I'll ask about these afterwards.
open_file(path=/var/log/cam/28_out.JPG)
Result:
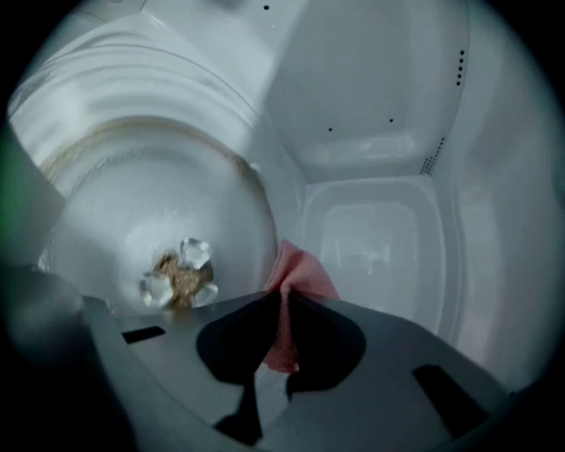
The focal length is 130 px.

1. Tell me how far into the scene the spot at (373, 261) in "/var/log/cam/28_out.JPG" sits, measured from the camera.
The depth is 138 mm.
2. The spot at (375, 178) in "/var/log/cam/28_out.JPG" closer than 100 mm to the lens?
nope
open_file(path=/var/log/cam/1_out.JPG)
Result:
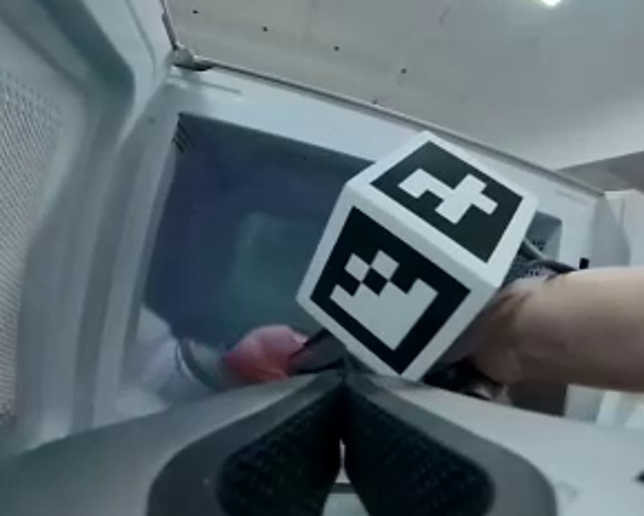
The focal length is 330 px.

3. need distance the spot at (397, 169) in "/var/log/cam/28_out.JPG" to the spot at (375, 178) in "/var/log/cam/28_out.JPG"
Close to 30 mm.
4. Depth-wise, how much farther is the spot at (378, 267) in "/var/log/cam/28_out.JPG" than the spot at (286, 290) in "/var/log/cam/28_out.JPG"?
Close to 30 mm.
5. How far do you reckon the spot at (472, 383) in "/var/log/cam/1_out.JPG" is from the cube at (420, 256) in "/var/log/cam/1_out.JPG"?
Looks like 97 mm.
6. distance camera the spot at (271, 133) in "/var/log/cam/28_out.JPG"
Close to 113 mm.
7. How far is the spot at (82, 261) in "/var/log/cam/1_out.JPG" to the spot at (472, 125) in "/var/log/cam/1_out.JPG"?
Estimated: 5495 mm.
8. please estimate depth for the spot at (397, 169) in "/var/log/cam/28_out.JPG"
I'd say 124 mm.
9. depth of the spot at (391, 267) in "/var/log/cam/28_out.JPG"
Somewhere near 126 mm.
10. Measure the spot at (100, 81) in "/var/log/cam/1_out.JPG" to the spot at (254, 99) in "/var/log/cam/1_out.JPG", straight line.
Close to 91 mm.
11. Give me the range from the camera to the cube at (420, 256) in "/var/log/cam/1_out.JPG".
I'd say 109 mm.
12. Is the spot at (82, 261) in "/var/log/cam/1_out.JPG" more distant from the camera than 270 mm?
nope
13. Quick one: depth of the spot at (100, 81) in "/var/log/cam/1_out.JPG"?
Looks like 103 mm.
